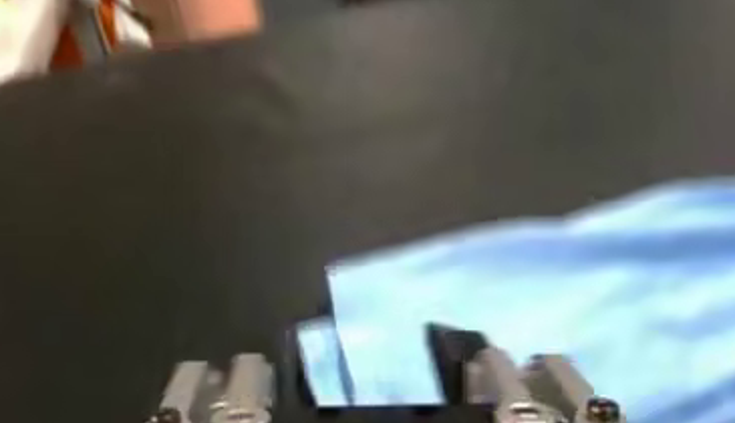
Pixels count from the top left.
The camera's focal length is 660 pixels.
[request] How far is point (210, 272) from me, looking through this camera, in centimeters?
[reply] About 36.2 cm
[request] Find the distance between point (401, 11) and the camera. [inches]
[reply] About 23.0 in
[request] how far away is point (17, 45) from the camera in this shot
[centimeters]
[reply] About 62.9 cm
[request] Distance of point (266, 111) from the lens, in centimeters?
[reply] About 48.2 cm
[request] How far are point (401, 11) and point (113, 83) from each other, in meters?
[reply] About 0.257 m
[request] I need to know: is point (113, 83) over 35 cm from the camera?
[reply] Yes
